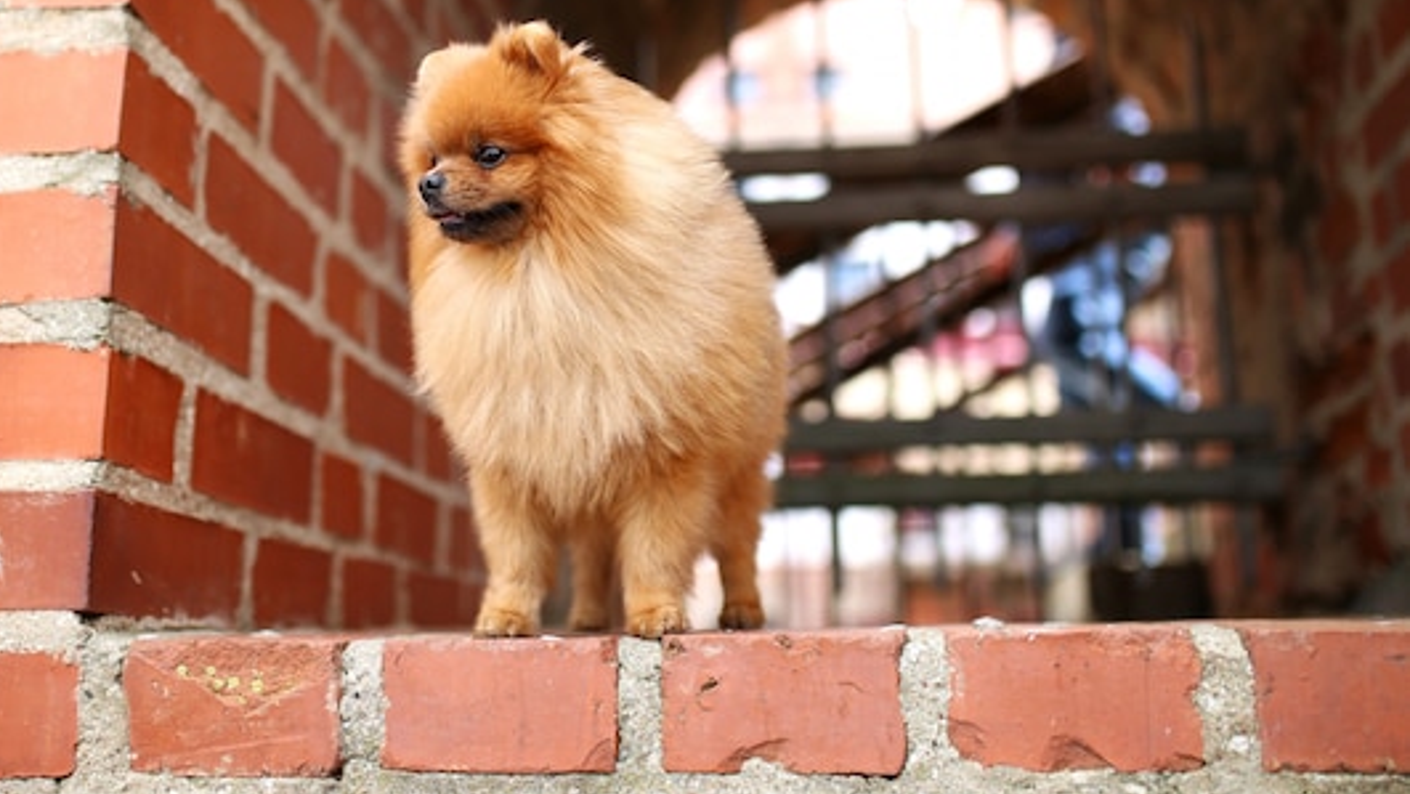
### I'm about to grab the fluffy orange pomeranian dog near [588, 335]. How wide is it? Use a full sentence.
To fit around the fluffy orange pomeranian dog near [588, 335], the fingers should spread 0.173 m.

